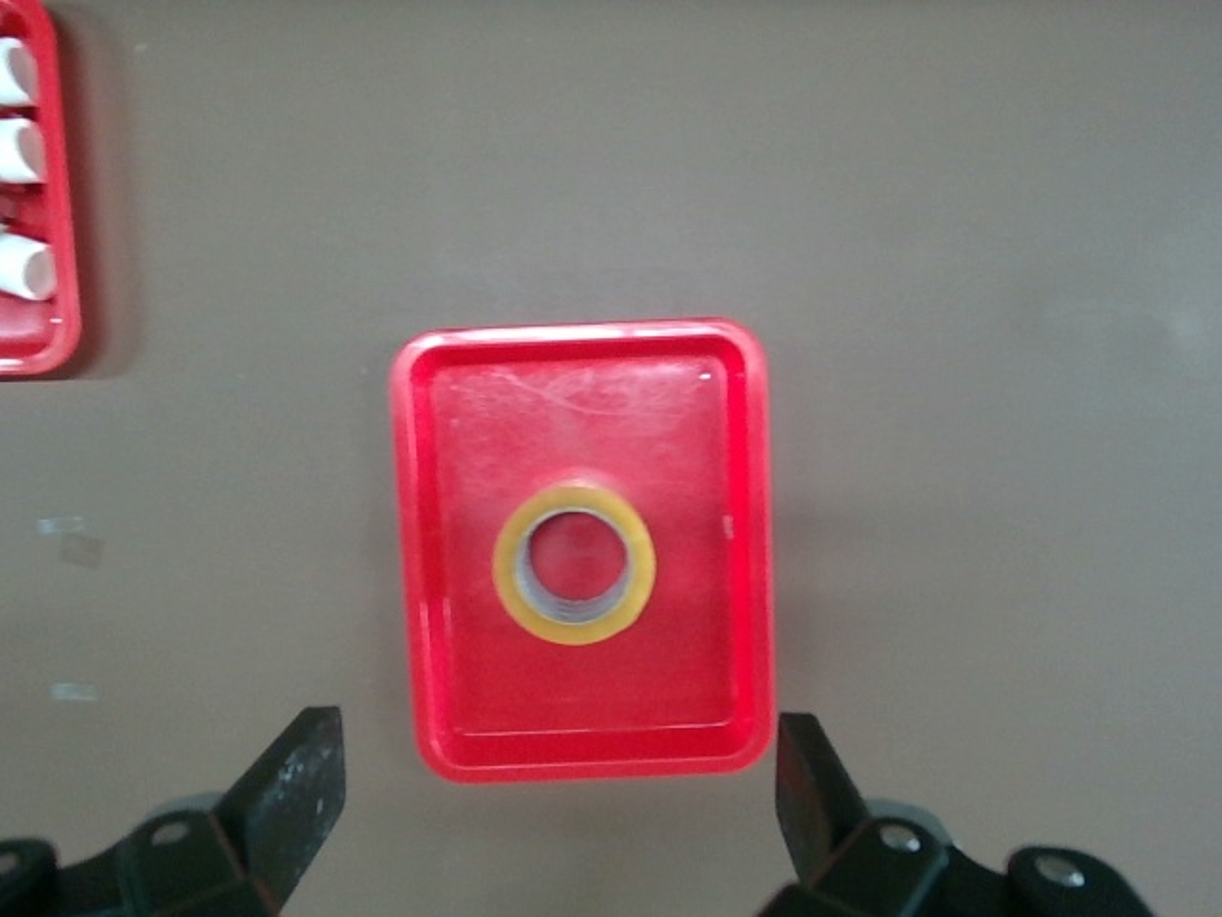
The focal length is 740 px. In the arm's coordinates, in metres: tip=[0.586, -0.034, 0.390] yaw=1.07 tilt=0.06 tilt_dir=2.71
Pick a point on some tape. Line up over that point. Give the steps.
Tape: at (575, 621)
Going straight down, the gripper lands at: (597, 521)
Gap right in the picture ≈ -0.016 m
Gap up in the picture ≈ -0.070 m
Picture right, in the arm's axes = (cos(yaw), sin(yaw)) = (cos(1.07), sin(1.07)) = (0.480, 0.877)
Picture up, in the arm's axes = (-sin(yaw), cos(yaw)) = (-0.877, 0.480)
Move = gap right × picture right + gap up × picture up = -0.016 × (0.480, 0.877) + (-0.070) × (-0.877, 0.480) = (0.054, -0.048) m
Goal = tip + move = (0.586, -0.034) + (0.054, -0.048) = (0.640, -0.082) m
Length of the move = √(0.054² + (-0.048)²) = 0.072 m
Lined up to begin with (within 0.02 m)? 0.072 ≥ 0.02, so no
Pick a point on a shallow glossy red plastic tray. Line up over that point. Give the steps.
Shallow glossy red plastic tray: at (642, 411)
Going straight down, the gripper lands at: (597, 521)
Gap right in the picture ≈ 0.033 m
Gap up in the picture ≈ 0.076 m
Picture right, in the arm's axes = (cos(yaw), sin(yaw)) = (cos(1.07), sin(1.07)) = (0.480, 0.877)
Picture up, in the arm's axes = (-sin(yaw), cos(yaw)) = (-0.877, 0.480)
Move = gap right × picture right + gap up × picture up = 0.033 × (0.480, 0.877) + 0.076 × (-0.877, 0.480) = (-0.051, 0.065) m
Goal = tip + move = (0.586, -0.034) + (-0.051, 0.065) = (0.535, 0.031) m
Length of the move = √((-0.051)² + 0.065²) = 0.083 m
Lined up to begin with (within 0.02 m)? 0.083 ≥ 0.02, so no
